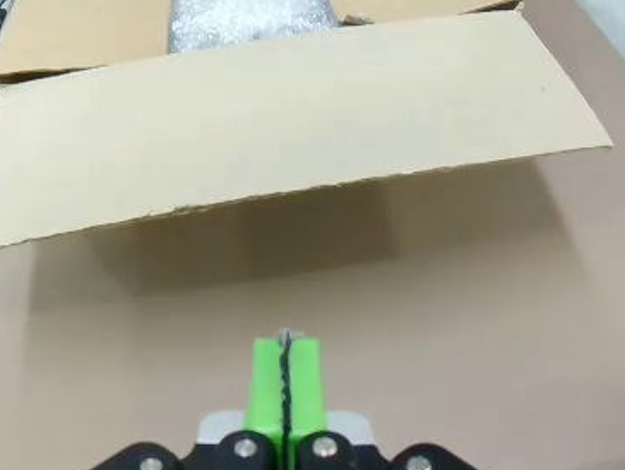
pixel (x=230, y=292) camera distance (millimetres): 371
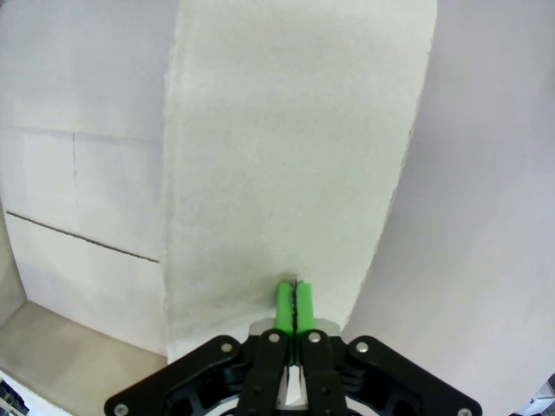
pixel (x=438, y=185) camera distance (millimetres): 191
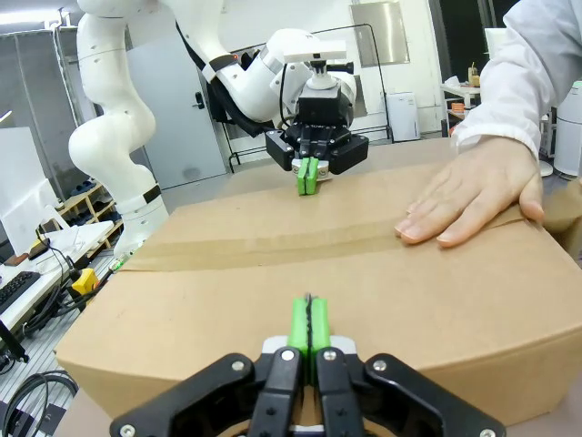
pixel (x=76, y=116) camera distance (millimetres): 2867
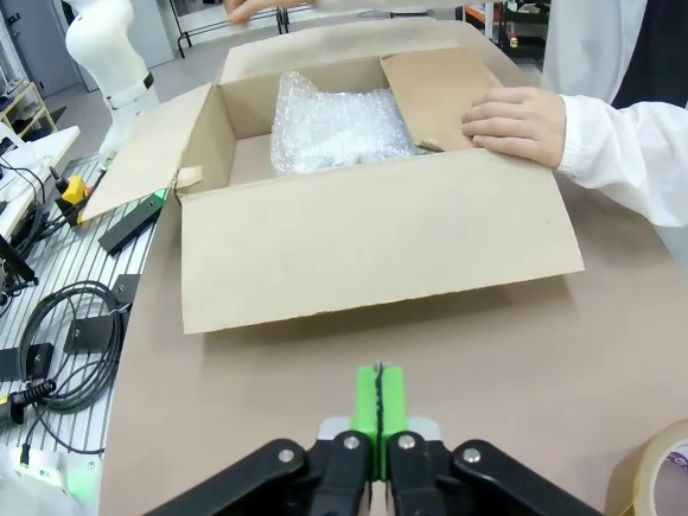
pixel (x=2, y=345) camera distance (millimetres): 600
